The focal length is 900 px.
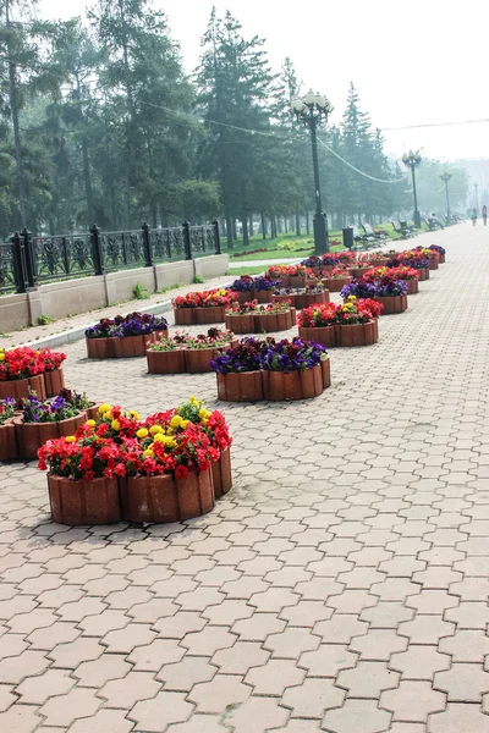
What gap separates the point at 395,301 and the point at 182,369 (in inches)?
232

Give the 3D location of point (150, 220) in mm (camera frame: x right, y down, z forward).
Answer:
(-5853, -9143, 56062)

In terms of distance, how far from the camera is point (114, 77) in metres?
50.0

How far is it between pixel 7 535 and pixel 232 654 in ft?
7.33

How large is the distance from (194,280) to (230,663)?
69.8 ft

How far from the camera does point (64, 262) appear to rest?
58.9 ft

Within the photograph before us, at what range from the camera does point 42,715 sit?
133 inches

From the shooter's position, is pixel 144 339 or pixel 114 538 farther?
pixel 144 339

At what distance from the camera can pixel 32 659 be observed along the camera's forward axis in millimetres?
3848

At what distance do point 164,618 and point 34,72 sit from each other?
1797 inches

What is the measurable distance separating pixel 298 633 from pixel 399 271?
1483 cm

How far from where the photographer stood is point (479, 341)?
467 inches

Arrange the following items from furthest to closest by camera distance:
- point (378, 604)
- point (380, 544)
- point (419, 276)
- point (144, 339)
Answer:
point (419, 276), point (144, 339), point (380, 544), point (378, 604)

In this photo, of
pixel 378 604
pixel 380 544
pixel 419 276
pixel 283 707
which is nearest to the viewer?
pixel 283 707

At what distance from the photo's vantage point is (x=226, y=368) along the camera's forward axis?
8914 millimetres

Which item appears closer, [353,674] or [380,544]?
[353,674]

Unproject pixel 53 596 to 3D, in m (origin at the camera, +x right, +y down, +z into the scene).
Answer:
(-0.96, 1.16, 4.51)

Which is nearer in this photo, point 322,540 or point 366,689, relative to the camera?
point 366,689

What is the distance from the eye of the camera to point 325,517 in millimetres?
5402

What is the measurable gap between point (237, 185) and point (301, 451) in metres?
51.1

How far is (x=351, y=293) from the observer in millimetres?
15562

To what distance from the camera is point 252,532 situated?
5242 millimetres

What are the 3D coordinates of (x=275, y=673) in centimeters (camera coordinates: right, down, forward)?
(12, 122, 356)
